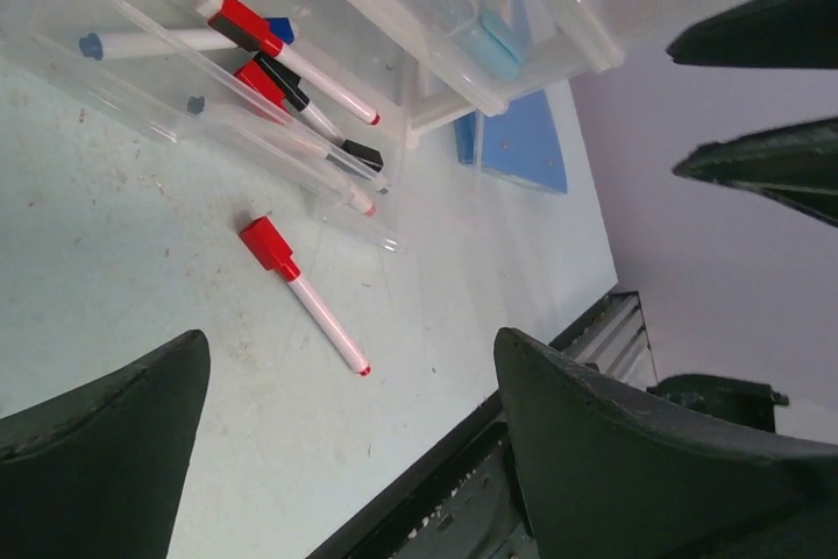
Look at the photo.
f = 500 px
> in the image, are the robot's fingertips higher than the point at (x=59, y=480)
yes
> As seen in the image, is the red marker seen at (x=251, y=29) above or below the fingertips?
above
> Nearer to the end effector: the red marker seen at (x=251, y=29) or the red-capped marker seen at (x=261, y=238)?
red-capped marker
